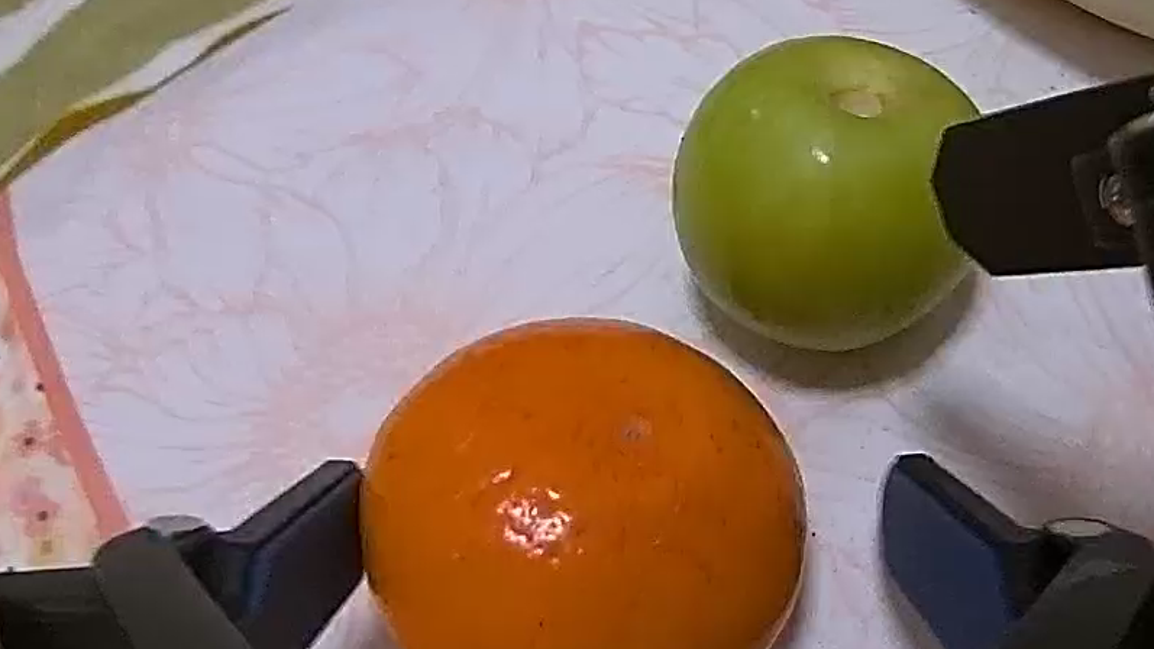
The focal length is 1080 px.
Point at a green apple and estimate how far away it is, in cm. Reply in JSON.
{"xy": [808, 225], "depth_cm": 15.8}
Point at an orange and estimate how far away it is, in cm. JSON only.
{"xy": [584, 506], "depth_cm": 12.5}
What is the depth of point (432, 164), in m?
0.222
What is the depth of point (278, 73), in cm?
24.2
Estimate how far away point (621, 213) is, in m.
0.211
